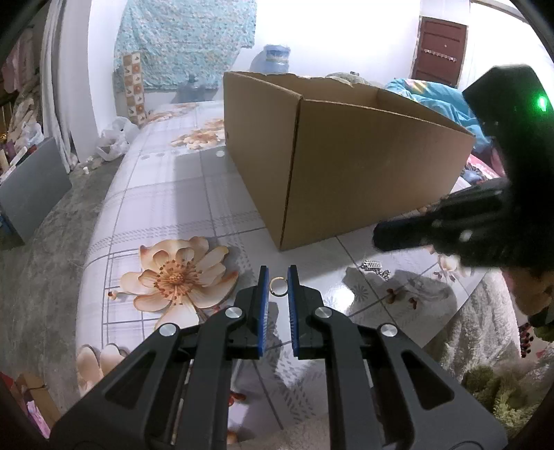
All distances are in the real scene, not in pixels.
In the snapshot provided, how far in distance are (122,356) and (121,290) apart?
0.166 feet

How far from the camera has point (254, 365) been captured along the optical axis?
0.101 m

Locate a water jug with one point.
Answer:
(275, 56)

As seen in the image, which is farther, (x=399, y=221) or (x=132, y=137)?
(x=132, y=137)

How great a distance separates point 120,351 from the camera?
0.085m

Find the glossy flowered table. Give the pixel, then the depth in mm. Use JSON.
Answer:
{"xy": [173, 208], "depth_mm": 190}

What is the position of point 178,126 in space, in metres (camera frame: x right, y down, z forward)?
(-0.201, -0.187, 0.363)

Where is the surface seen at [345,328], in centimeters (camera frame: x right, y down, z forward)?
(2.4, 4.0, 6.8)

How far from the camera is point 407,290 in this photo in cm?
14.4

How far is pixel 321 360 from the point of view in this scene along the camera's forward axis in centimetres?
10.6

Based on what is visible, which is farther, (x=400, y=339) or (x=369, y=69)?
(x=369, y=69)

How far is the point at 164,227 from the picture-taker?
17.0 cm

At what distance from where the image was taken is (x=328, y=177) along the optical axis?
0.128 meters

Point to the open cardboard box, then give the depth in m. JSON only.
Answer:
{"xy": [346, 156], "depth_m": 0.120}

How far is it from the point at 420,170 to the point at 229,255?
18.9cm

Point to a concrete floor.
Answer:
(41,243)

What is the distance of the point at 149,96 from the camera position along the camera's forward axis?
4.819 feet

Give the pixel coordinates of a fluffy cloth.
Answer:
(484, 329)

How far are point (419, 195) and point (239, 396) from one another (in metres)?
0.251

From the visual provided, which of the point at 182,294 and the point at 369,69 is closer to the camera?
the point at 182,294

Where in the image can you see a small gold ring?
[278,287]

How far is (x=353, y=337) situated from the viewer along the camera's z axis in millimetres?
63
